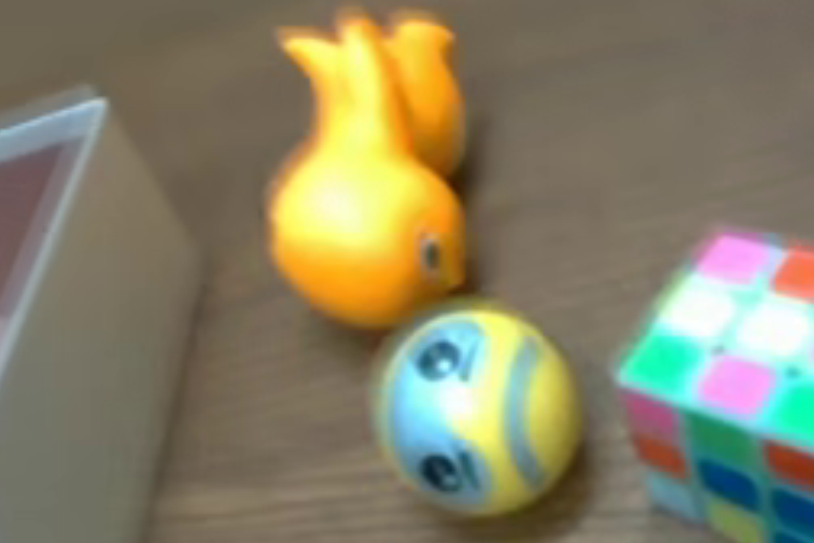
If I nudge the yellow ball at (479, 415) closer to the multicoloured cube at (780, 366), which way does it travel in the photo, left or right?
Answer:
right
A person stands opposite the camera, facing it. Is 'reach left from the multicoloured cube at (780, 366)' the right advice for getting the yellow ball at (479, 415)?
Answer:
no
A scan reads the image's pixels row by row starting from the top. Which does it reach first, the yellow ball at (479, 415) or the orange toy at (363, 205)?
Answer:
the orange toy
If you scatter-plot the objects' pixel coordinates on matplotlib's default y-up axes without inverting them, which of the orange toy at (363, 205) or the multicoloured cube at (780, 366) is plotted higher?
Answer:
the multicoloured cube
